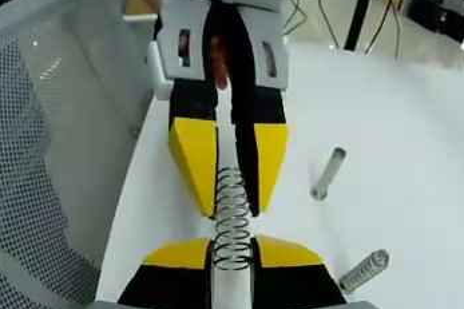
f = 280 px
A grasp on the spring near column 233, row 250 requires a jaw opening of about 16 mm.
